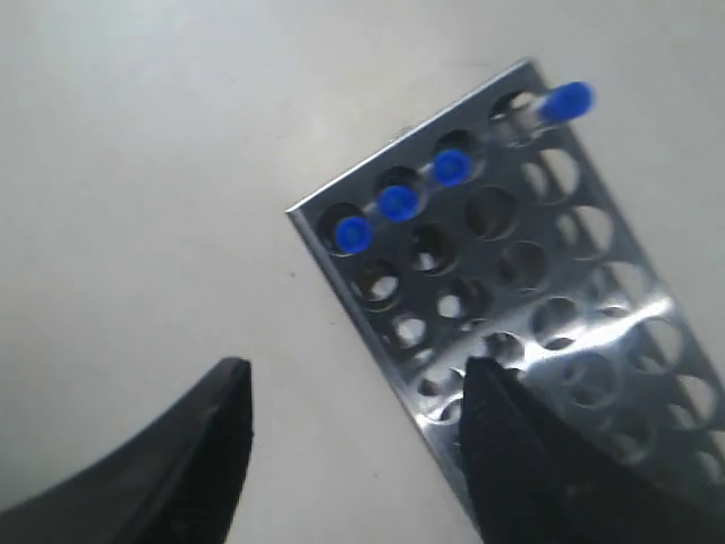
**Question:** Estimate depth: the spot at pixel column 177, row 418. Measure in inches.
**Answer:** 3in.

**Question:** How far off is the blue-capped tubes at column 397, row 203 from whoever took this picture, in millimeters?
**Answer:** 184mm.

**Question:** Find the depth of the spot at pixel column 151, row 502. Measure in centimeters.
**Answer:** 7cm.

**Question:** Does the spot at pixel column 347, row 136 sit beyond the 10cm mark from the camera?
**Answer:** Yes.

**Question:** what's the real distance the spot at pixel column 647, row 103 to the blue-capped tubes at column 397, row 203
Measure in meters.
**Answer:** 0.20m.

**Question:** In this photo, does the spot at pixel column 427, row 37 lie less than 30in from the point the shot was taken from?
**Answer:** Yes.

